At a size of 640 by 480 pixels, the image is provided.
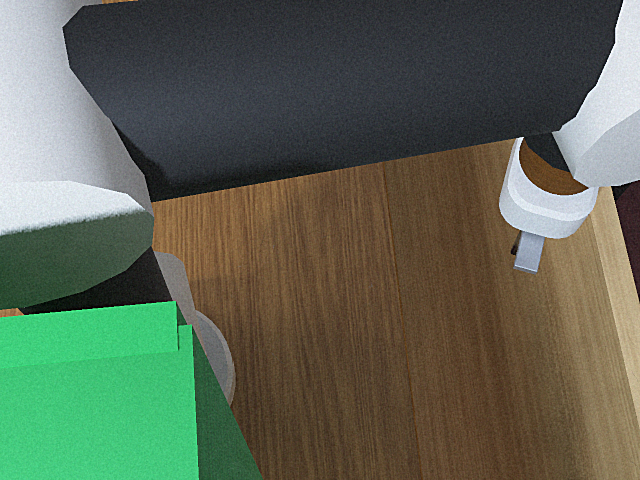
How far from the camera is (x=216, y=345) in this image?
634 millimetres

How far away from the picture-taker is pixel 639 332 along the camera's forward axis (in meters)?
0.524

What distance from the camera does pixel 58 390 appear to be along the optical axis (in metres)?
0.181

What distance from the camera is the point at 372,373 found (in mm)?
664

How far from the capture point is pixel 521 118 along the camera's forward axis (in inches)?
12.29

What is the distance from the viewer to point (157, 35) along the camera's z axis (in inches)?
10.19

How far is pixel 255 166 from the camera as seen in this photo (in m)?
0.282

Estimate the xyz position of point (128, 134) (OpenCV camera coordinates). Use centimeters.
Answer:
(-6.3, -3.5, 25.5)

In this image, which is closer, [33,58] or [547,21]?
[33,58]

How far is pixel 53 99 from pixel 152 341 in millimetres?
92

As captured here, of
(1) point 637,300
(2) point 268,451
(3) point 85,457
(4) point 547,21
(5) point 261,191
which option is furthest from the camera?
(5) point 261,191

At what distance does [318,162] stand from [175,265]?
27.8 cm

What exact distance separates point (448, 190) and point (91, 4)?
2.557ft

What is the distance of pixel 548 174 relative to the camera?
437 mm

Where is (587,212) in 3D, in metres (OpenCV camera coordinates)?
(0.157, -0.016, 0.454)

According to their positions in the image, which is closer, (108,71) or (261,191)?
(108,71)

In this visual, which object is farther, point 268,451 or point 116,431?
point 268,451

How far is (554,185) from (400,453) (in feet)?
0.960

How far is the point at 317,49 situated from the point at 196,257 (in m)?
0.452

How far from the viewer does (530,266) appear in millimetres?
476

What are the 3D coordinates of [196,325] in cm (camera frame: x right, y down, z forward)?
(-8.7, 6.0, 54.5)

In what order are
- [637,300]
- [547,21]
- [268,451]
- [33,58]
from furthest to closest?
[268,451]
[637,300]
[547,21]
[33,58]

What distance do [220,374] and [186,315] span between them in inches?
4.32
